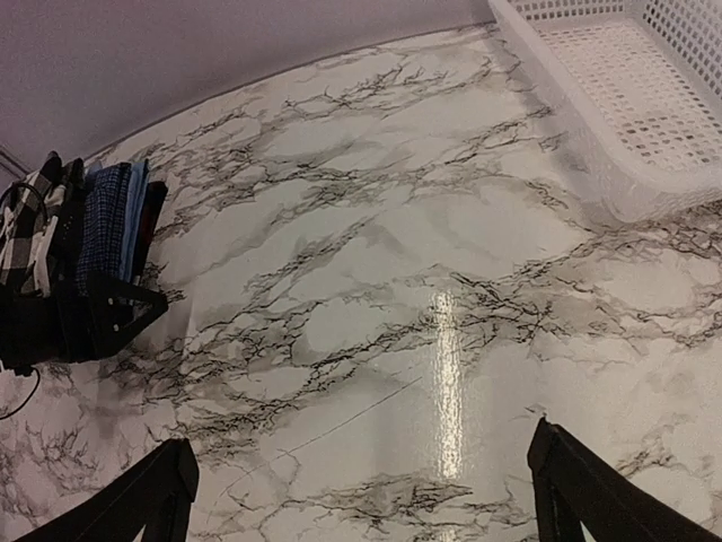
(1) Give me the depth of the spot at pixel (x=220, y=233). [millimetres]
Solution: Approximately 384 mm.
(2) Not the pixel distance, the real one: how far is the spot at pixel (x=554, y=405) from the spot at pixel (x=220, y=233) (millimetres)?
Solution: Somewhere around 339 mm.
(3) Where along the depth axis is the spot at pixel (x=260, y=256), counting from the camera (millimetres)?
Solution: About 352 mm.
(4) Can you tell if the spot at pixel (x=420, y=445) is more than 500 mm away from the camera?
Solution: No.
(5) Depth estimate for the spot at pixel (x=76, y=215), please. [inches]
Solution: Maybe 11.3 in.
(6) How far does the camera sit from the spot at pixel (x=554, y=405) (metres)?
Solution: The spot at pixel (x=554, y=405) sits about 0.221 m away.
